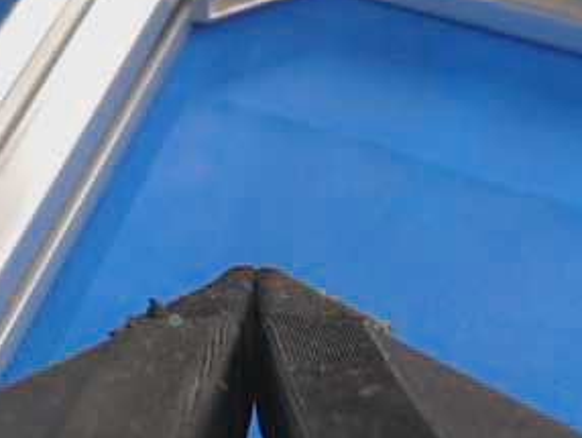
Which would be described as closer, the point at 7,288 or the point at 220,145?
the point at 7,288

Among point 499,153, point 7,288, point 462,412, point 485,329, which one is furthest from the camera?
point 499,153

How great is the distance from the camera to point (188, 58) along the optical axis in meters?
0.318

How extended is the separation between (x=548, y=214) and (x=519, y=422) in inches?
8.44

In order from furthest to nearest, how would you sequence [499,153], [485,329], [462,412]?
[499,153], [485,329], [462,412]

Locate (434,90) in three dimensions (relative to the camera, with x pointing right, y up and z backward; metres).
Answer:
(0.035, 0.031, -0.319)

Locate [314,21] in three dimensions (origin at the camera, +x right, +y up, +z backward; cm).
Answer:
(0.6, 5.0, -33.1)

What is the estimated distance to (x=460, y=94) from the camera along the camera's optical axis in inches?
12.56

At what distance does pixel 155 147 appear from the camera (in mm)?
299

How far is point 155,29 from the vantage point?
29.4 centimetres

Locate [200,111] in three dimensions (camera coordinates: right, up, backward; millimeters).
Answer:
(-21, 26, -308)

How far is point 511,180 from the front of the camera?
0.303 m

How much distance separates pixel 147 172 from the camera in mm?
294

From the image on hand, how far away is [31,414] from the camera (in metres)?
0.090

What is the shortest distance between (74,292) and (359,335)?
16.4 centimetres

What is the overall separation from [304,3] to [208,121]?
0.048m

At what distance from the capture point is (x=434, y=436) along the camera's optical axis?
0.280 feet

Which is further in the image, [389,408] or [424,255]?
[424,255]

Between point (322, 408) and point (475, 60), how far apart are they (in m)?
0.245

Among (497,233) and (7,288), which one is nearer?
(7,288)

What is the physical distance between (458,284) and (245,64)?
0.260ft

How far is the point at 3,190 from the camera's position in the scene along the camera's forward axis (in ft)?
0.808

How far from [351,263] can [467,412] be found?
193mm
